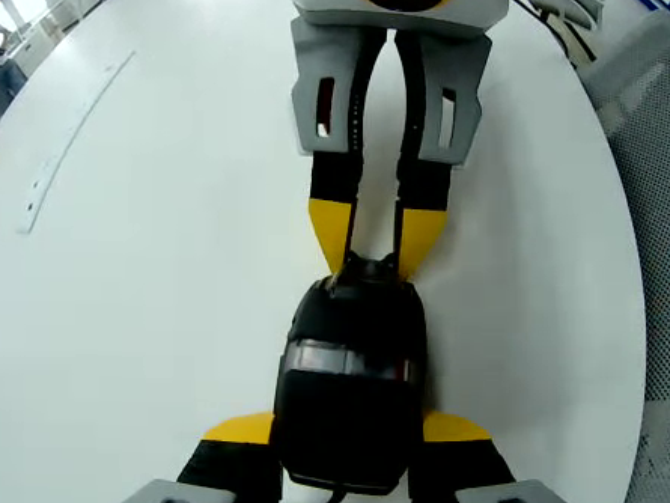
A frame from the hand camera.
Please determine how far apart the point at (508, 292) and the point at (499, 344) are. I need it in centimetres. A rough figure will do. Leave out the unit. 3
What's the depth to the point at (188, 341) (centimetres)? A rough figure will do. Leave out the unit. 18
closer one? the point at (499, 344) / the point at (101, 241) point at (499, 344)
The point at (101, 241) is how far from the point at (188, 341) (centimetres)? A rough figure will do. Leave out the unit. 13
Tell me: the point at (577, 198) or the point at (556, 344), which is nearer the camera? point at (556, 344)
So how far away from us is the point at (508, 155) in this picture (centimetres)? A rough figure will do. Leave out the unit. 21
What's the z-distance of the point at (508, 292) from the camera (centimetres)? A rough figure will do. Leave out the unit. 17
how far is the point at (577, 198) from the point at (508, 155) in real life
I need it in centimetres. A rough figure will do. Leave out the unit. 7
